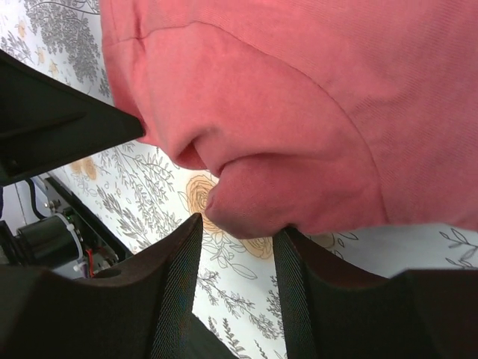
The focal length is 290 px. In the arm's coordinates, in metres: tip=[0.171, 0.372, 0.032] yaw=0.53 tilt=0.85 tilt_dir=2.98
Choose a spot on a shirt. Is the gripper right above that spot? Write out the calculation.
Shirt: pixel (284, 187)
Spot straight below the gripper: (236, 220)
Offset right in the image ≈ 0.030 m
Offset up in the image ≈ 0.028 m
Image right, in the arm's axes = (cos(yaw), sin(yaw)) = (cos(0.53), sin(0.53)) = (0.863, 0.506)
Image up, in the arm's axes = (-sin(yaw), cos(yaw)) = (-0.506, 0.863)
Move = offset right * image right + offset up * image up = 0.030 * (0.863, 0.506) + 0.028 * (-0.506, 0.863) = (0.012, 0.039) m
Goal = tip + move = (0.171, 0.372) + (0.012, 0.039) = (0.183, 0.411) m
Distance to move = sqrt(0.012^2 + 0.039^2) = 0.041 m
Lined up (within 0.02 m)? 0.041 >= 0.02, so no
